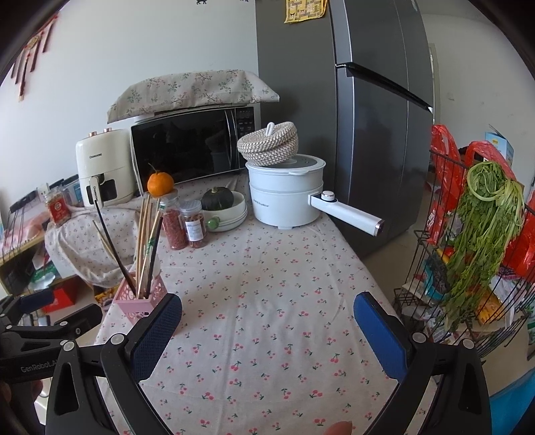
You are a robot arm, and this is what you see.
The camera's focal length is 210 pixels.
Question: Report the point-to-point distance between the fridge seen at column 350, row 74 and the white electric pot seen at column 287, row 197.
Answer: 437 mm.

Question: How far into the scene is the squash seen at column 218, row 198, counting from the camera?
Answer: 575 mm.

Question: Give your best guess for how wide the squash seen at column 218, row 198 is.
Answer: 96 mm.

Question: camera to the pink basket seen at column 134, row 309 distance pls
Answer: 257 mm.

Question: Any idea how far the long handle seen at column 370, row 224 is from the pink basket seen at column 134, row 309?
Answer: 480 mm.

